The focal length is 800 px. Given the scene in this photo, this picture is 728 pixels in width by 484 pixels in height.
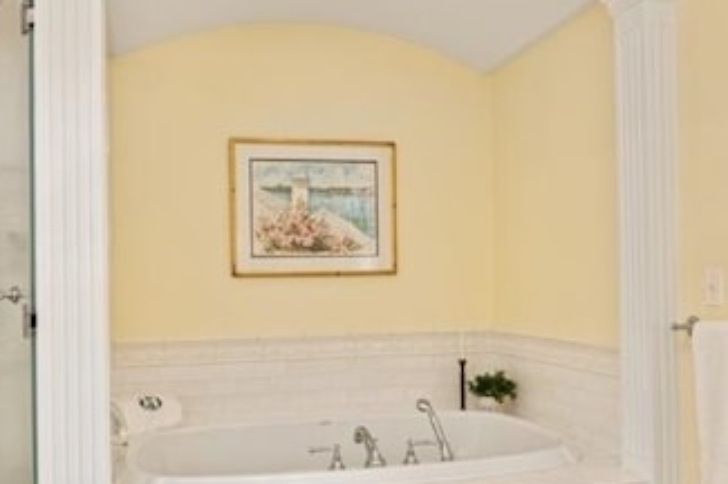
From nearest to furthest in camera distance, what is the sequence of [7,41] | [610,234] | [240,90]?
[7,41], [610,234], [240,90]

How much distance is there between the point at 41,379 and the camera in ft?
7.04

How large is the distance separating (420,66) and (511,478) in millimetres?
2142

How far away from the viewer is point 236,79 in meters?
3.74

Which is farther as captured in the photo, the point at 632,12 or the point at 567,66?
the point at 567,66

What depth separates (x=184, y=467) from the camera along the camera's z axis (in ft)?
10.6

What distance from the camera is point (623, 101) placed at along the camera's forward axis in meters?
2.88

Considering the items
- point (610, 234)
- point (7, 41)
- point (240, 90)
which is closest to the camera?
point (7, 41)

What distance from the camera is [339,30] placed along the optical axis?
387 cm

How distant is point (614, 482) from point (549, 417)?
2.59 feet

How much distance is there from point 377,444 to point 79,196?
1939 millimetres

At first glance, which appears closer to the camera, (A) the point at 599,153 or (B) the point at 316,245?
(A) the point at 599,153

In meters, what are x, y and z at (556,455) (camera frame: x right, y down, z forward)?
(0.68, 0.76, 2.81)

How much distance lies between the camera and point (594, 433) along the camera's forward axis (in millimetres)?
3081

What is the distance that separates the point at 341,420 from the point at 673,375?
4.94 feet

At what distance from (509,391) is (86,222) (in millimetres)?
2207

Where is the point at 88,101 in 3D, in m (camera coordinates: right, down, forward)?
(-0.77, -0.39, 2.24)

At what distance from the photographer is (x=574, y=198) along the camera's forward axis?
331 centimetres

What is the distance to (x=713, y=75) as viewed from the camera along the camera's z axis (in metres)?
2.63

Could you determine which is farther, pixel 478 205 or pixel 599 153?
pixel 478 205

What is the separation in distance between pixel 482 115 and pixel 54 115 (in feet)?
7.80

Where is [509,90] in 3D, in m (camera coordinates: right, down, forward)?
(0.70, -0.72, 3.90)

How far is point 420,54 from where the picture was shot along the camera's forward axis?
3984mm
